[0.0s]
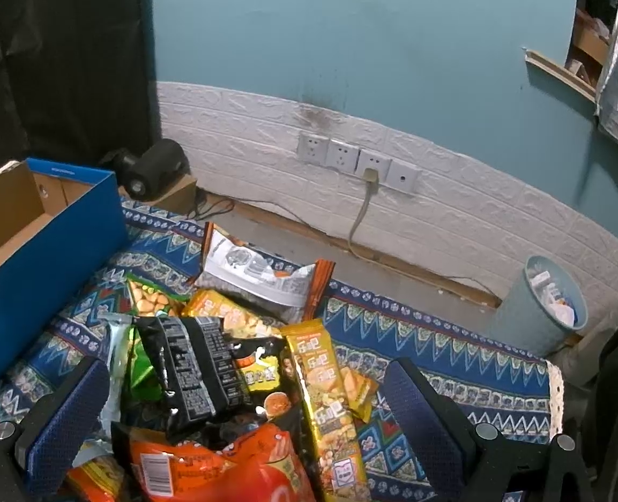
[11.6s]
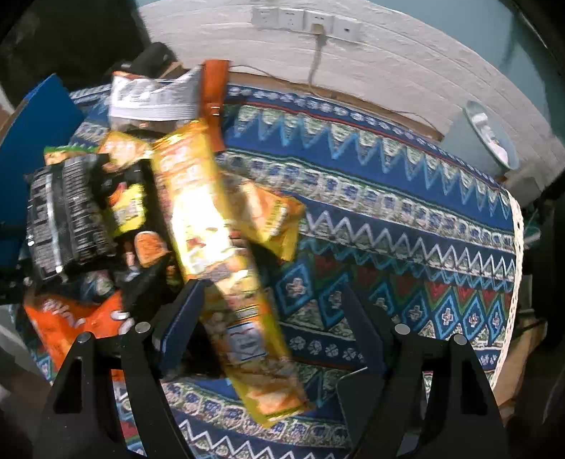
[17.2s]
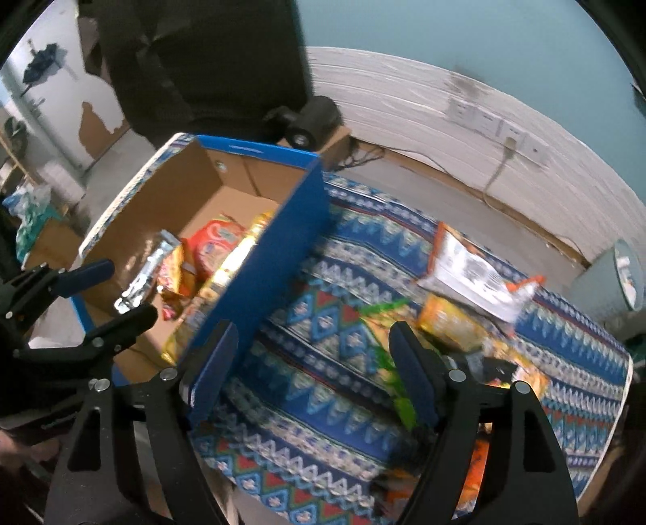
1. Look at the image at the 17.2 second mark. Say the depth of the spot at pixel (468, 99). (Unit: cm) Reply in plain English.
Depth: 49.1 cm.
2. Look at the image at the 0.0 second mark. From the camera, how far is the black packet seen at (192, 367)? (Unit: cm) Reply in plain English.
Its depth is about 23.6 cm.
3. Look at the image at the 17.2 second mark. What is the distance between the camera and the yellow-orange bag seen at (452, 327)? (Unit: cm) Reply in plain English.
The camera is 22.5 cm from the yellow-orange bag seen at (452, 327).
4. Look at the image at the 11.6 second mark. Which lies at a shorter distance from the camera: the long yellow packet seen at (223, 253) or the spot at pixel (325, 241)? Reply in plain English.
the long yellow packet seen at (223, 253)
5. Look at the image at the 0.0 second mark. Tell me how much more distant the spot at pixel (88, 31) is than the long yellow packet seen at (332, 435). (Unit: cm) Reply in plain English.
That's about 32.0 cm.
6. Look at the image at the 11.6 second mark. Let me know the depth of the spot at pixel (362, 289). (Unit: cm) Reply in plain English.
I'd estimate 16.5 cm.
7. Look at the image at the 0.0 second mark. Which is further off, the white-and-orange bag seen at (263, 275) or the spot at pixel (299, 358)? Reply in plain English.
The white-and-orange bag seen at (263, 275) is the more distant one.
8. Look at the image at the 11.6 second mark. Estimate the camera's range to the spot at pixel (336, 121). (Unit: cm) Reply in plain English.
Approximately 18.5 cm.
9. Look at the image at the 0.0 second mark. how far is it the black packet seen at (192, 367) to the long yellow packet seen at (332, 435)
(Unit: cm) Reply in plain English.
I get 13.1 cm.
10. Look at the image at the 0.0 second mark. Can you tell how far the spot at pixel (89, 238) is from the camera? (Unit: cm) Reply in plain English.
Its depth is about 34.3 cm.
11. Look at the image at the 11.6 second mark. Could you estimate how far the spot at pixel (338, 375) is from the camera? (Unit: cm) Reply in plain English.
14.3 cm or so.
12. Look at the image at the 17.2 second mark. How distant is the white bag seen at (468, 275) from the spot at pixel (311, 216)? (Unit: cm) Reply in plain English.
Close to 18.2 cm.
